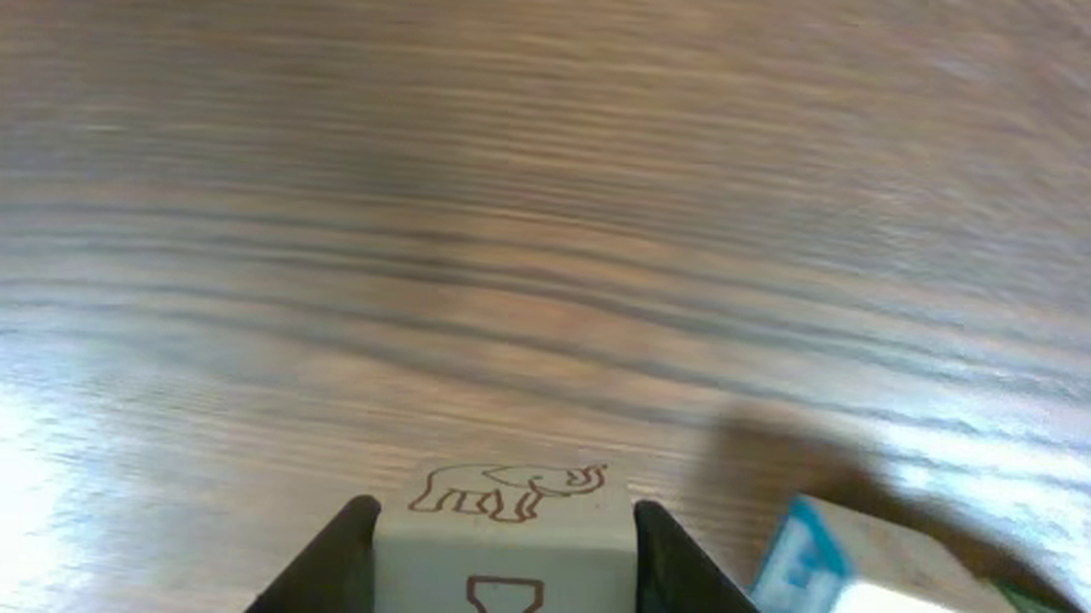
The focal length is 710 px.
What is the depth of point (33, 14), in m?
0.143
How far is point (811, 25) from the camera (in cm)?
13.3
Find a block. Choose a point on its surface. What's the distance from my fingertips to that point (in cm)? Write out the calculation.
Where the fingertips would meet: at (500, 536), depth ≈ 9.5 cm
Block: at (504, 533), depth ≈ 8.0 cm
Ahead = object depth − fingertip depth = 8.0 − 9.5 = -1.5 cm
Right of the fingertips ≈ 0.1 cm
Down from the fingertips ≈ -0.6 cm
Total distance = √(ahead² + right² + down²) = √((-1.5)² + 0.1² + (-0.6)²) = 1.6 cm
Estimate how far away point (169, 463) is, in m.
0.162
